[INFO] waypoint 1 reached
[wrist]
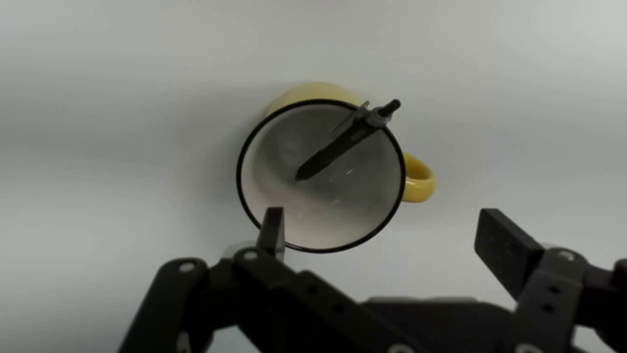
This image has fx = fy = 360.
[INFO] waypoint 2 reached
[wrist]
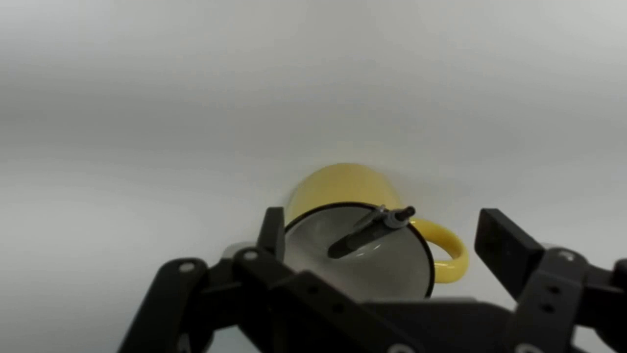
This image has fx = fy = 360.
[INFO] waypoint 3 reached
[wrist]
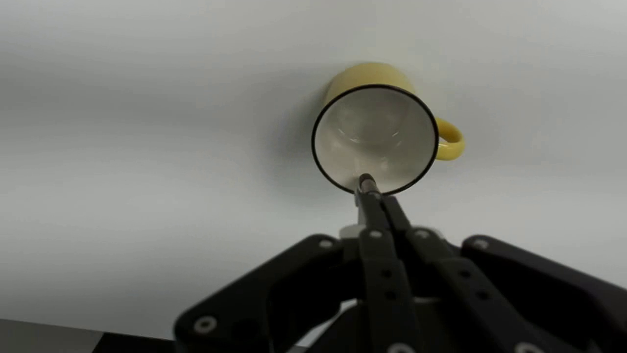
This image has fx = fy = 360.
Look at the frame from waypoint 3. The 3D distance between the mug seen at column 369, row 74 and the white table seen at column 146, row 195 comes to 31.2 cm.
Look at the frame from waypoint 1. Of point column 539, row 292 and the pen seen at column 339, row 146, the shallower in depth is point column 539, row 292.
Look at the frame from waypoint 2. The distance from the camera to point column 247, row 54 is 24.4 cm.
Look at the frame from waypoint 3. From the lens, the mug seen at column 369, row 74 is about 27.8 cm away.
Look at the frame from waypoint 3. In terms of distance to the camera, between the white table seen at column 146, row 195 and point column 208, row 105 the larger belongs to the white table seen at column 146, row 195.
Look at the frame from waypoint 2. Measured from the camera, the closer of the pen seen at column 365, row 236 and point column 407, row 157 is the pen seen at column 365, row 236.
